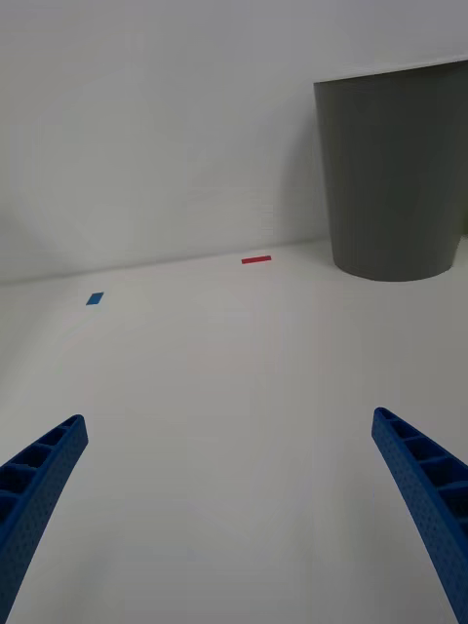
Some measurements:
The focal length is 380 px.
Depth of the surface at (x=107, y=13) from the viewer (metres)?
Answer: That's 0.463 m.
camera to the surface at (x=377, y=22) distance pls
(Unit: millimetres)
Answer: 483 mm or so.
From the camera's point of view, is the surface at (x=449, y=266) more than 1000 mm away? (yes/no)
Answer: no
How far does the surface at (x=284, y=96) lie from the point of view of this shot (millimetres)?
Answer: Around 516 mm.
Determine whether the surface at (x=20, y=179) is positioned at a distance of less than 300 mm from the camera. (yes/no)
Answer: no
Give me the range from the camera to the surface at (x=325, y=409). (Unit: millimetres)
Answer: Around 306 mm.
